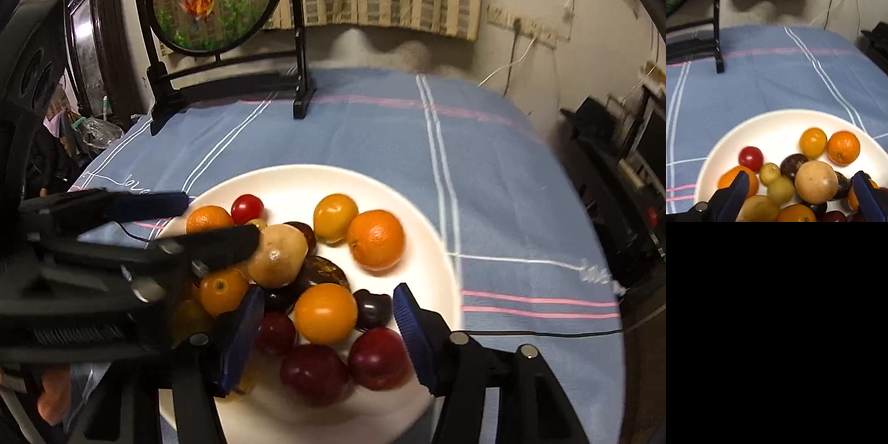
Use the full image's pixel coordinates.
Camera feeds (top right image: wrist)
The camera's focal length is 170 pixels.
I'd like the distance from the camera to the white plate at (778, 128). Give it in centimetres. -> 23.5
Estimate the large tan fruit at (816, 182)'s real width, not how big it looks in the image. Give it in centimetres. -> 4.2
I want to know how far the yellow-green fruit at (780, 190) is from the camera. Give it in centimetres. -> 17.3
